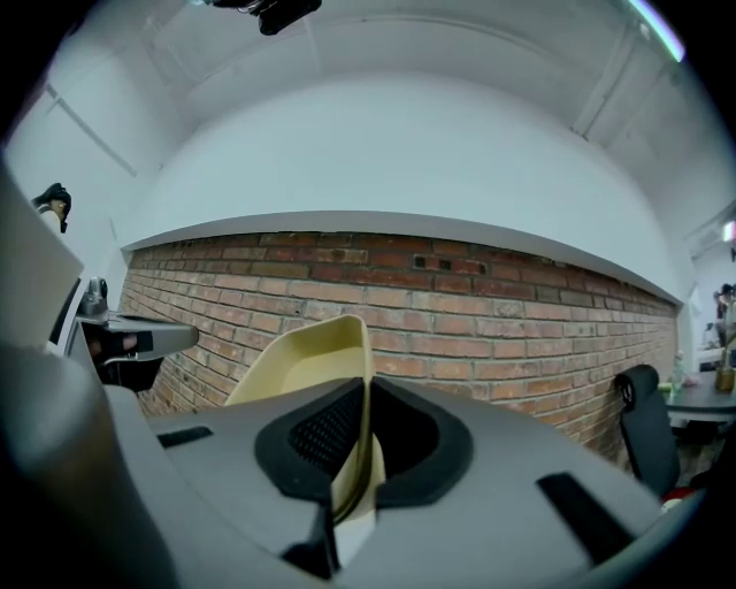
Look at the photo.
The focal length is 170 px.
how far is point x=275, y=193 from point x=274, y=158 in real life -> From point x=274, y=158 to point x=275, y=193 it is 212 mm.
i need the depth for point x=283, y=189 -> Looking through the camera, point x=283, y=189 is about 424 mm away.
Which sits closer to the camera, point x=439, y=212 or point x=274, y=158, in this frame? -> Weighing point x=439, y=212 against point x=274, y=158 for camera distance, the nearer is point x=439, y=212.
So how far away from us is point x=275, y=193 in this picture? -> Measured from the camera, point x=275, y=193 is 423 mm away.
